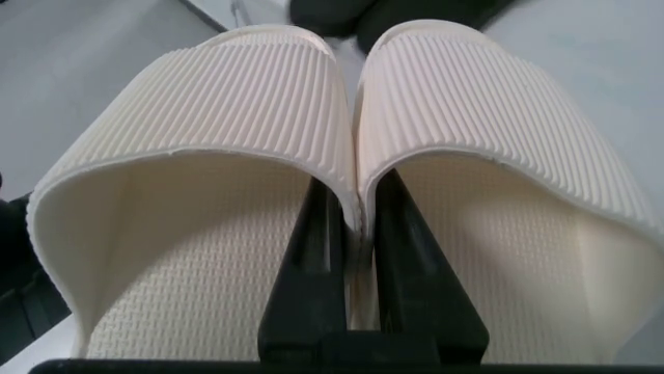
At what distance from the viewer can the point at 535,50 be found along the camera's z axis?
0.250 metres

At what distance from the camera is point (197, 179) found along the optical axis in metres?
0.134

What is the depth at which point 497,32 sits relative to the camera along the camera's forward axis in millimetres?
261

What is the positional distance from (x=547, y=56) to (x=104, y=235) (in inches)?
11.67

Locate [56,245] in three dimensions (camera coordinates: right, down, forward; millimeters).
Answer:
(-82, 18, 101)

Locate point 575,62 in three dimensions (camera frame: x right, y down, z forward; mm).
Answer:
(180, -89, 242)

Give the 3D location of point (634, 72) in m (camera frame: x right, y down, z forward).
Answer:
(0.216, -0.080, 0.234)

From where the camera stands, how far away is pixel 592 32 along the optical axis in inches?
9.93

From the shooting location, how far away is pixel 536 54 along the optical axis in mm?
248

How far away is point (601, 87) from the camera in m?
0.231

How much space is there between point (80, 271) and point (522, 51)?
0.977 ft

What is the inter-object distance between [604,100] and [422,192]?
0.190m

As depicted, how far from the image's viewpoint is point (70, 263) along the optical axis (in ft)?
0.351

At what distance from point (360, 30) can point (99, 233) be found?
0.242m

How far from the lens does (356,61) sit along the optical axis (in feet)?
1.031

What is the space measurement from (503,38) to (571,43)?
0.048 meters

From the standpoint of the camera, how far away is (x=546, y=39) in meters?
0.254
